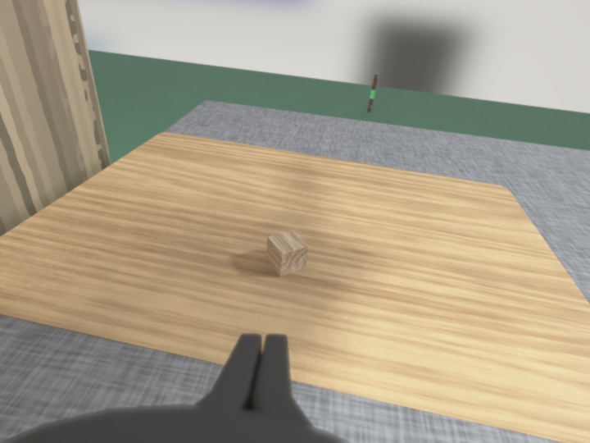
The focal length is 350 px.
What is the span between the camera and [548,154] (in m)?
0.684

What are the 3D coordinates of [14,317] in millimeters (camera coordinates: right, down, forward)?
(-207, 71, 262)

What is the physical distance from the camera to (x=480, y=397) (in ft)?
0.799

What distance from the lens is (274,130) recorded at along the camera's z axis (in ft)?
2.134

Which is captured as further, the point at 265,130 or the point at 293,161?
the point at 265,130

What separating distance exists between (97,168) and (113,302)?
0.681m

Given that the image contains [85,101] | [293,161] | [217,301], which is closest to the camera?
[217,301]

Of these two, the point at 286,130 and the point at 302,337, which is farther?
the point at 286,130

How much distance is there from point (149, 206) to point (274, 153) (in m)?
0.224

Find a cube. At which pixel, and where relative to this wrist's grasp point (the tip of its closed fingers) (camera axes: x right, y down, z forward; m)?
(287, 253), offset (0.002, -0.016, 0.208)

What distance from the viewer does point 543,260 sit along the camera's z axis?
38.6cm

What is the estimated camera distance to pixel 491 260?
0.377 metres

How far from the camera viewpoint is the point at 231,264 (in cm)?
33.3

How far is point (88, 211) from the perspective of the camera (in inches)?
15.07

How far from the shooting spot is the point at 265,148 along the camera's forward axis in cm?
57.6

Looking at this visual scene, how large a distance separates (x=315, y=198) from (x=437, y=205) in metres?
0.163

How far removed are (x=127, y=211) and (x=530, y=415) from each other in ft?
1.309

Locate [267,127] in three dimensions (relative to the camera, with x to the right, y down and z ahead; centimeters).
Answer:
(-5.1, -17.5, 66.2)
